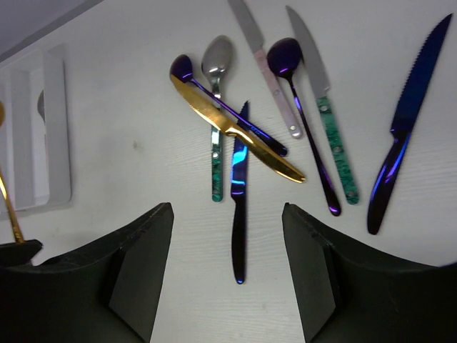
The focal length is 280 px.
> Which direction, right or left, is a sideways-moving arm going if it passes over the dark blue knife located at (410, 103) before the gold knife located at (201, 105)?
left
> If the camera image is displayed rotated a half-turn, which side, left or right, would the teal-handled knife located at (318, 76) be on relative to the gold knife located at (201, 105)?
left
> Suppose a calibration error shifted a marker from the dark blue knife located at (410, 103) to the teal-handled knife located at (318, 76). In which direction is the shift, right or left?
left
